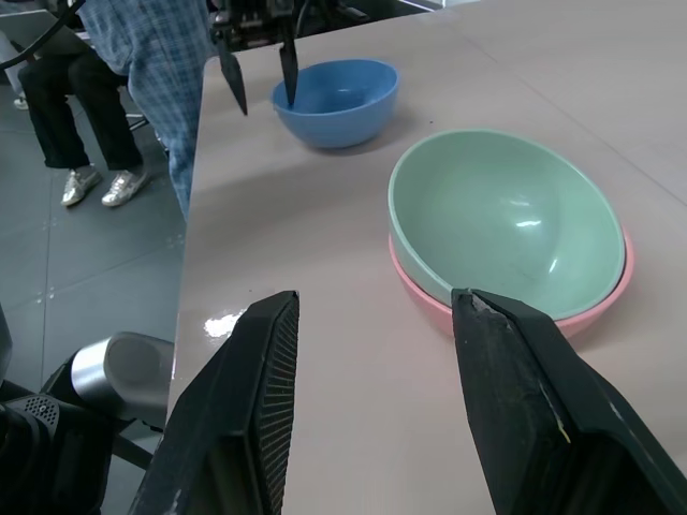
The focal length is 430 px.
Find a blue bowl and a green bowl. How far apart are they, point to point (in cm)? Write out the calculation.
Blue bowl: at (347, 90), depth ≈ 47.2 cm
Green bowl: at (492, 214), depth ≈ 27.8 cm
Offset across the image ≈ 18.2 cm
Depth offset = 47.2 - 27.8 = 19.4 cm
Straight-line distance = sqrt(offset across the image^2 + depth offset^2) = sqrt(18.2^2 + 19.4^2) = 26.6 cm
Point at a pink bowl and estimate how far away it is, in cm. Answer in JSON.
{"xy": [435, 310], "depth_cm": 22.6}
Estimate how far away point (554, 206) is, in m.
0.264
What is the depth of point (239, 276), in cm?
33.5
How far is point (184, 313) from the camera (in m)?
0.317
